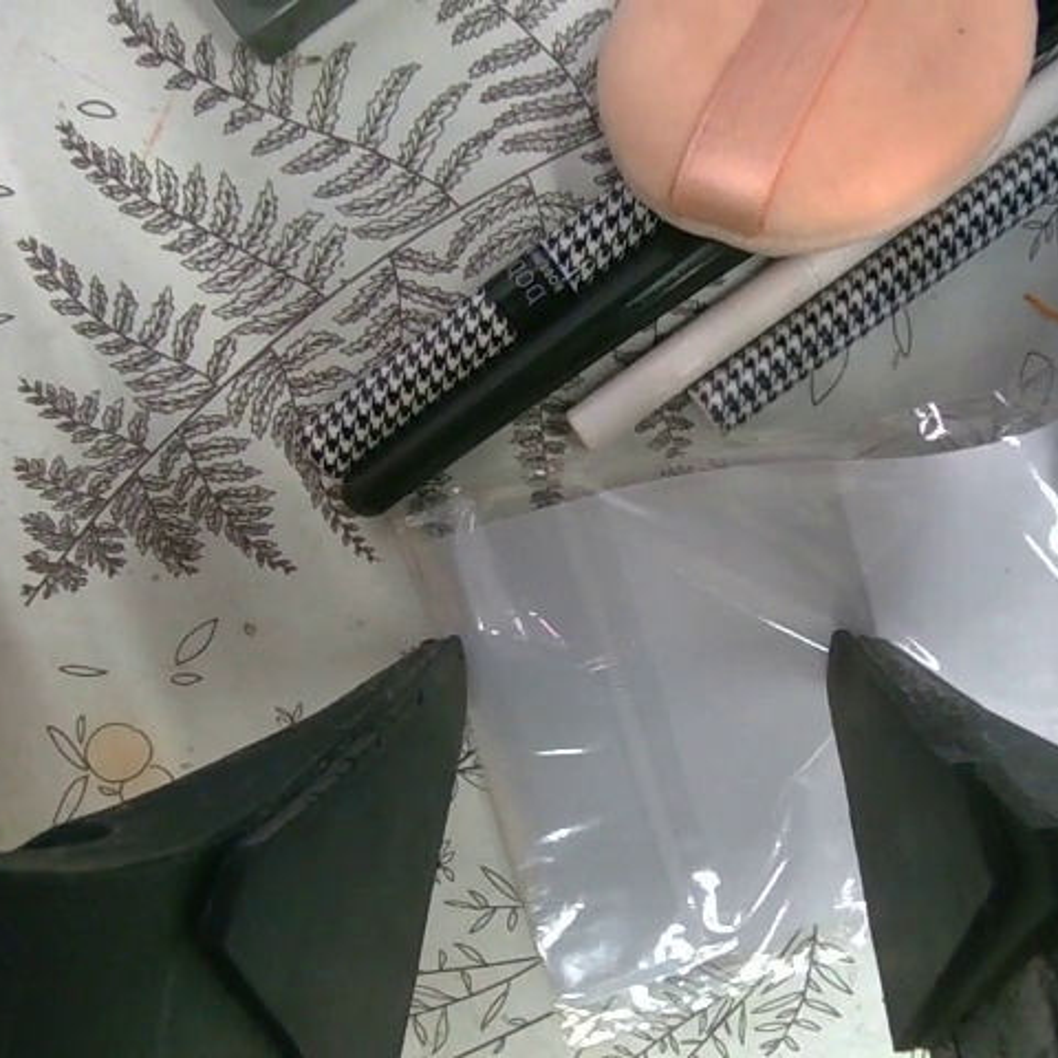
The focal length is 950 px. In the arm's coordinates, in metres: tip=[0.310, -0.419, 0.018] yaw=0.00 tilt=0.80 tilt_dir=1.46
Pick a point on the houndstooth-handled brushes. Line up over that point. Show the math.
Houndstooth-handled brushes: pixel (433, 369)
Spot straight below the gripper: (657, 653)
Error right in the picture: about -0.034 m
Error up in the picture: about 0.045 m
Picture right, in the arm's axes = (cos(yaw), sin(yaw)) = (cos(0.00), sin(0.00)) = (1.000, 0.000)
Picture up, in the arm's axes = (-sin(yaw), cos(yaw)) = (0.000, 1.000)
Move = error right * picture right + error up * picture up = -0.034 * (1.000, 0.000) + 0.045 * (0.000, 1.000) = (-0.034, 0.045) m
Goal = tip + move = (0.310, -0.419) + (-0.034, 0.045) = (0.276, -0.374) m
Distance to move = sqrt((-0.034)^2 + 0.045^2) = 0.056 m
Lined up before the move (within 0.02 m)? 0.056 >= 0.02, so no
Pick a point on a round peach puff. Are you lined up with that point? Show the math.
Round peach puff: pixel (803, 100)
Spot straight below the gripper: (657, 653)
Error right in the picture: about 0.016 m
Error up in the picture: about 0.078 m
Picture right, in the arm's axes = (cos(yaw), sin(yaw)) = (cos(0.00), sin(0.00)) = (1.000, 0.000)
Picture up, in the arm's axes = (-sin(yaw), cos(yaw)) = (0.000, 1.000)
Move = error right * picture right + error up * picture up = 0.016 * (1.000, 0.000) + 0.078 * (0.000, 1.000) = (0.016, 0.078) m
Goal = tip + move = (0.310, -0.419) + (0.016, 0.078) = (0.326, -0.341) m
Distance to move = sqrt(0.016^2 + 0.078^2) = 0.080 m
Lined up (within 0.02 m)? 0.080 >= 0.02, so no
